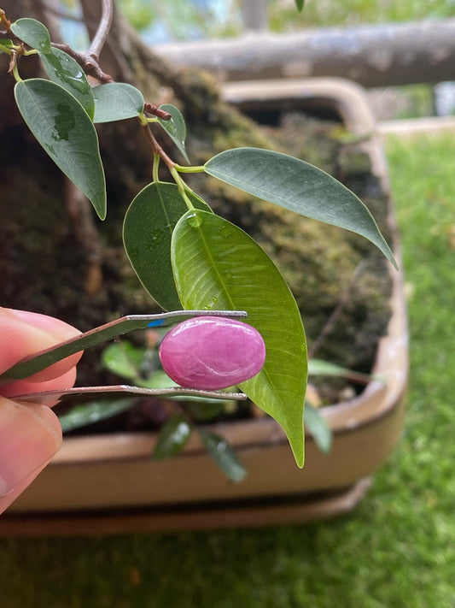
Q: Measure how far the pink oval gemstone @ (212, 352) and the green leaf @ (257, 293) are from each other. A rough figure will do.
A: 2 cm
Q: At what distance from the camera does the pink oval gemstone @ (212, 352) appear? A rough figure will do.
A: 13 cm
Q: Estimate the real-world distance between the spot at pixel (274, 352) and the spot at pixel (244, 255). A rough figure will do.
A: 2 cm
